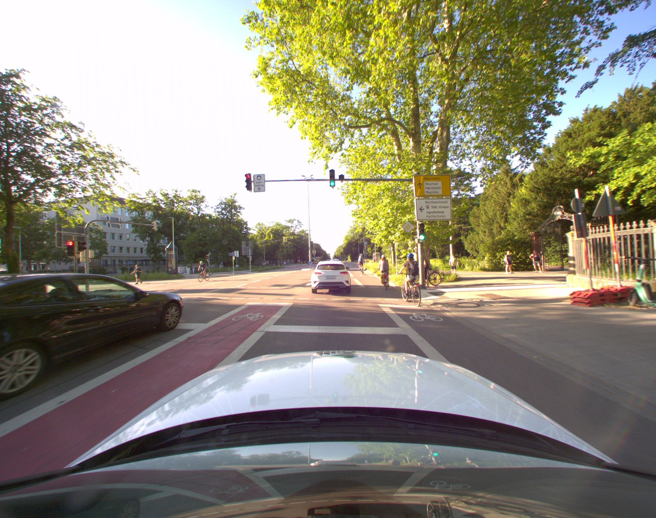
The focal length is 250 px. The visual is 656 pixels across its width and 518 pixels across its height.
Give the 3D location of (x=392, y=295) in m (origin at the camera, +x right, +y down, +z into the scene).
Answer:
(2.53, 1.59, 10.37)

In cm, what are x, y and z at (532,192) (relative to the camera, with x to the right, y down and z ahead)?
(2028, -655, 2485)

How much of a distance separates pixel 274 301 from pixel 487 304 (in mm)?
7196

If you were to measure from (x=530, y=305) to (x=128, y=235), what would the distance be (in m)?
81.2

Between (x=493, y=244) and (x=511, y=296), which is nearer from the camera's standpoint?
(x=511, y=296)

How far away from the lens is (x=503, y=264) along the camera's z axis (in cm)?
2134

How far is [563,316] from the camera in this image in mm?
5575

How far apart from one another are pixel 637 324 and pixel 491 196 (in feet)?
143

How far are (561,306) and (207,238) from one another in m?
54.8

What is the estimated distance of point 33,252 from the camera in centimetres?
4073

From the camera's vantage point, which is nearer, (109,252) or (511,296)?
(511,296)

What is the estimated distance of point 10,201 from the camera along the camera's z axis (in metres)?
10.0

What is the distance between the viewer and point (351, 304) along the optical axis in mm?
8358

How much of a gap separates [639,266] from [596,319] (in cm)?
181

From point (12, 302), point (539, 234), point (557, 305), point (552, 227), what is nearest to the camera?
point (12, 302)

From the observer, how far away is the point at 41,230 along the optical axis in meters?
43.4

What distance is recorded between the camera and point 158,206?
5642 cm

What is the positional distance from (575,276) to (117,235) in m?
80.8

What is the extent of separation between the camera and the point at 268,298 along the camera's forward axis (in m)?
9.93

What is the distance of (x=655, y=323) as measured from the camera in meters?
4.57

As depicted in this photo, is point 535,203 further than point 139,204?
No

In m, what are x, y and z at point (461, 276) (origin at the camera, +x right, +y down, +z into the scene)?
(8.44, 1.23, 16.05)

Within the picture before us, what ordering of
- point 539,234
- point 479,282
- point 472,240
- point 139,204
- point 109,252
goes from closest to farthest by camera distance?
point 479,282 → point 539,234 → point 472,240 → point 139,204 → point 109,252
